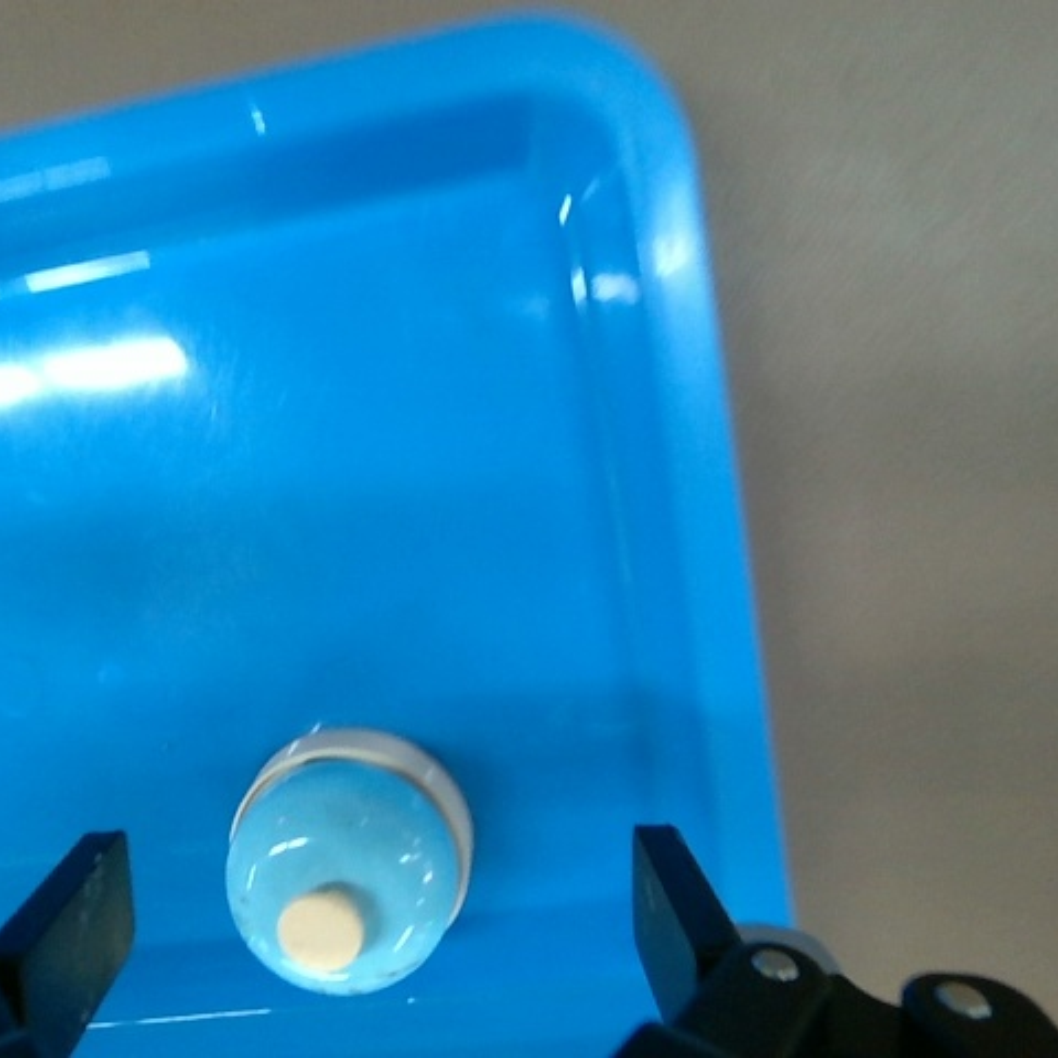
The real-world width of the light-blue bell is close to 2.5 inches.
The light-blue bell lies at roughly 8.0 inches from the camera.
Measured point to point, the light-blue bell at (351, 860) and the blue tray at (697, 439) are 5.0 inches apart.
